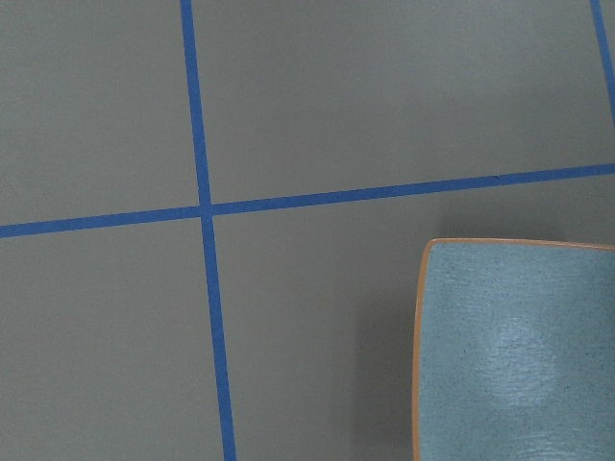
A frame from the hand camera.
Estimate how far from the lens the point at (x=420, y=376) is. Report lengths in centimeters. 33.5 cm
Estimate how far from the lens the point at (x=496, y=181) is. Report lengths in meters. 0.418 m
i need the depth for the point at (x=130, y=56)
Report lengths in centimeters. 39.9 cm
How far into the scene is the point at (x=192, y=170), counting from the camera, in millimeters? 394 mm
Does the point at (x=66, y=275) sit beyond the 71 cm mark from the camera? nope
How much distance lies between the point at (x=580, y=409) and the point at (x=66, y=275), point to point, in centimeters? 44.2 cm
